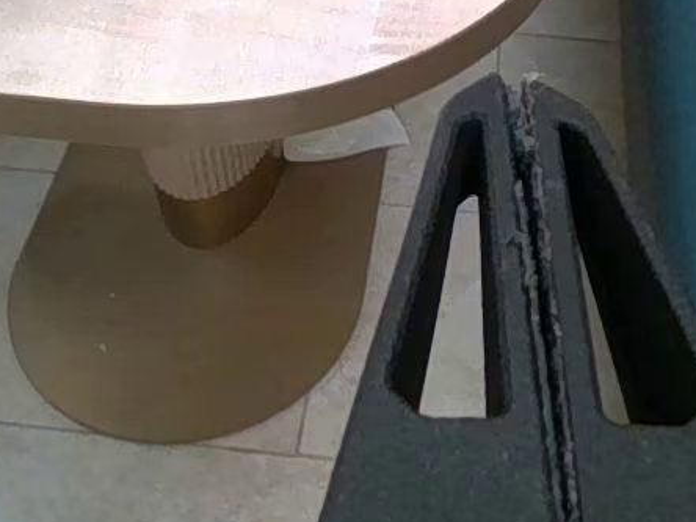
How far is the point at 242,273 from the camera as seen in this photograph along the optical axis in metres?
1.127

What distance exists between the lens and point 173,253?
3.757 feet

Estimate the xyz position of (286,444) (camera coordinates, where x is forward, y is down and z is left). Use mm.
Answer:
(1027, 178, 62)

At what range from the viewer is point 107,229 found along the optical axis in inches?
46.07

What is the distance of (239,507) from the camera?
99.5cm

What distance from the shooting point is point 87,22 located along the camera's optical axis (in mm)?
331

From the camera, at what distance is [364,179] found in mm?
1188

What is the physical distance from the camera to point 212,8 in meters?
0.332

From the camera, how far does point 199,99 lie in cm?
30.6

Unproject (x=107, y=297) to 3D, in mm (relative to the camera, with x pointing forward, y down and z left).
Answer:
(1119, 35, 262)

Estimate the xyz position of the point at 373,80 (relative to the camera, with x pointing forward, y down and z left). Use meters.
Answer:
(0.315, -0.058, -0.008)

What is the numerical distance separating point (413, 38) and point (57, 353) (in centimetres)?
84.5

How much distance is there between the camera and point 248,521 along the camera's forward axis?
3.238ft
